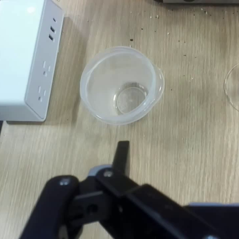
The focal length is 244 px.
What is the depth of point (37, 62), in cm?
32.9
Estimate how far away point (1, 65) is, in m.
0.33
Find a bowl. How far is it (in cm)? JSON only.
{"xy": [121, 86], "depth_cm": 33.8}
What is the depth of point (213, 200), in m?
0.28
